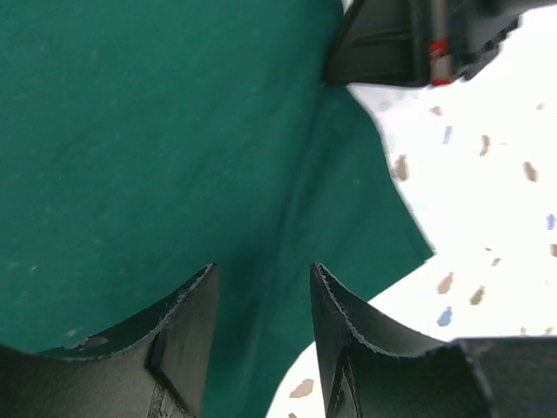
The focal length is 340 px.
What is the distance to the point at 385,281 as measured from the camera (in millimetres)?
250

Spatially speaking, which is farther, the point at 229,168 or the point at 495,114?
the point at 495,114

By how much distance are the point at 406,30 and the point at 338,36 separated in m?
0.047

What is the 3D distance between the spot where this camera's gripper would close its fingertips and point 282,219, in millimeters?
39

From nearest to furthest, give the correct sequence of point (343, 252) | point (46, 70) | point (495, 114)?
1. point (46, 70)
2. point (343, 252)
3. point (495, 114)

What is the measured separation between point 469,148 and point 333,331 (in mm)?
234

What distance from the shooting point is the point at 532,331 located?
0.279 meters

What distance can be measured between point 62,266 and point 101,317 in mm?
30

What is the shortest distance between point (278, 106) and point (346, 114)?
73 millimetres

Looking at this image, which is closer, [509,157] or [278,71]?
[278,71]

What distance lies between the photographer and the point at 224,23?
16.4 cm

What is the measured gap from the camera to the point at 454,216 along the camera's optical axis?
261 mm

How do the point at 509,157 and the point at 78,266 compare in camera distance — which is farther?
the point at 509,157

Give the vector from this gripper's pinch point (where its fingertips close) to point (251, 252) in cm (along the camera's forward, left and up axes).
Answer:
(2.9, 0.9, 0.3)

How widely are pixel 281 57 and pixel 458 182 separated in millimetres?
172

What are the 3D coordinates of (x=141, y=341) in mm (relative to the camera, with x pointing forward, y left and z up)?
(70, 30, -27)

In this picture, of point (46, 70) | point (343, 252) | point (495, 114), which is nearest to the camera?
point (46, 70)

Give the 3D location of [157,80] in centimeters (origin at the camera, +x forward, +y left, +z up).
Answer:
(15.9, 6.0, 6.2)

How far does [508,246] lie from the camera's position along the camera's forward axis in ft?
0.890

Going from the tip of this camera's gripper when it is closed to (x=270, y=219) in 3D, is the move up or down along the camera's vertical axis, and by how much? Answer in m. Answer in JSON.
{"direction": "up", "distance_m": 0.021}

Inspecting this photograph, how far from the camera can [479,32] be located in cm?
14.0

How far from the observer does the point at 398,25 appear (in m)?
0.162

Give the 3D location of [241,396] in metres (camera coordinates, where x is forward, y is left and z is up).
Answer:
(0.161, 0.020, -0.088)

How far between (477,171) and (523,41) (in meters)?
0.111

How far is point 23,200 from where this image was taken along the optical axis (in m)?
0.147

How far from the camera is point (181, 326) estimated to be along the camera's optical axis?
85 millimetres

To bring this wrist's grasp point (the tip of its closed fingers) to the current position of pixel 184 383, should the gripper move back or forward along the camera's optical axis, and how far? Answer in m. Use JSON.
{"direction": "back", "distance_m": 0.061}
